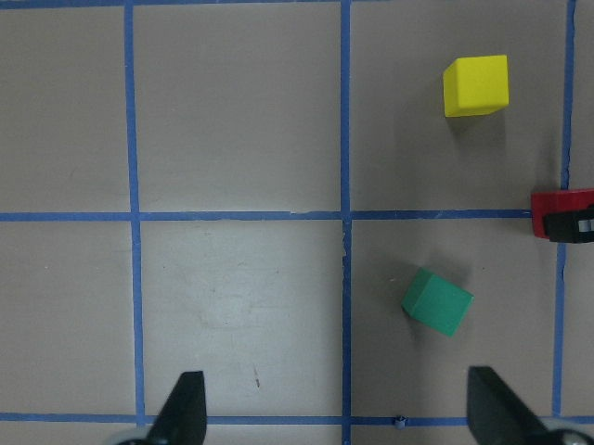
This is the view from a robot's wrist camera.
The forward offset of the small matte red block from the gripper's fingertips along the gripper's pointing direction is 284 millimeters.
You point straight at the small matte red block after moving 247 millimeters right and 49 millimeters up.
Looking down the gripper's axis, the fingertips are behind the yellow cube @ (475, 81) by 284 millimeters.
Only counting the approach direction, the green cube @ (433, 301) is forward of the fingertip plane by 271 millimeters.
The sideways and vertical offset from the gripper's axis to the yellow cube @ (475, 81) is 158 millimeters right and 167 millimeters up.
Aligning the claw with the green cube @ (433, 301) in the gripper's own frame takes 121 millimeters right and 52 millimeters down.
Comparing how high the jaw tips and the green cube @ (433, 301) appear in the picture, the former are lower.
